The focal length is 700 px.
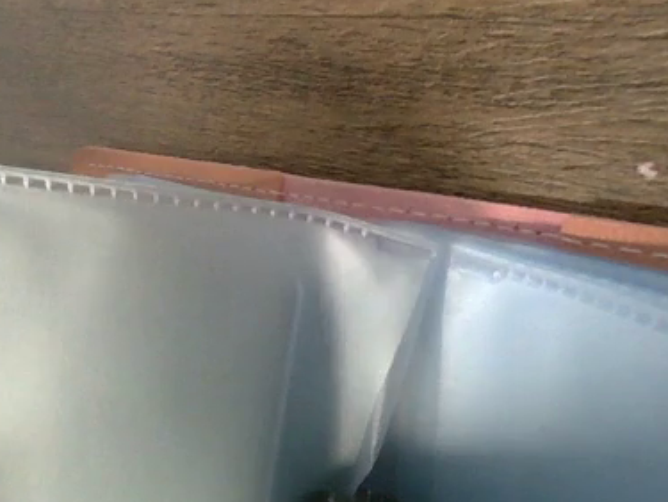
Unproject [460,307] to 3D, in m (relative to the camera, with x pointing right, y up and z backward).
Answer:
(0.015, -0.007, -0.084)

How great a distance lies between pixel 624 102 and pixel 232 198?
0.047 meters

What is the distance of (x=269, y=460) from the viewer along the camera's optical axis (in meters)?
0.090

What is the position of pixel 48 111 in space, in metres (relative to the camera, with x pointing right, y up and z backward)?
(-0.061, 0.030, -0.151)

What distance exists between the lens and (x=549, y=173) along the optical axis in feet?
0.262

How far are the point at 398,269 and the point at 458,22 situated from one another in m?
0.031

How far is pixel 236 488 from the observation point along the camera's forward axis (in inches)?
3.44

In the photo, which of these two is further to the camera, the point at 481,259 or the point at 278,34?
the point at 278,34

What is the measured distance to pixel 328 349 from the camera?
9.1 centimetres

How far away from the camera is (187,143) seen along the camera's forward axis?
0.398 feet

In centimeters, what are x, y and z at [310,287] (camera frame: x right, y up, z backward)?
(-0.3, -0.5, -9.1)

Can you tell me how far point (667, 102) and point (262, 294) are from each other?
0.168 feet

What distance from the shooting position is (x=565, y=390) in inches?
2.99

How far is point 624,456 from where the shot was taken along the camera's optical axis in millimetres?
72

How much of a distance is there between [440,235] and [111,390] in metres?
0.044

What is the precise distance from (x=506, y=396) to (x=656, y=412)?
0.65 inches

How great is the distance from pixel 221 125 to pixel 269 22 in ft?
0.061

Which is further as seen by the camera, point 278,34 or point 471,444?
point 278,34

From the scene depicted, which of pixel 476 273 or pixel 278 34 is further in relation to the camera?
pixel 278 34

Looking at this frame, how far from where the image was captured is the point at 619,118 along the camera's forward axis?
0.075 m

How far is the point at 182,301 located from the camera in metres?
0.085
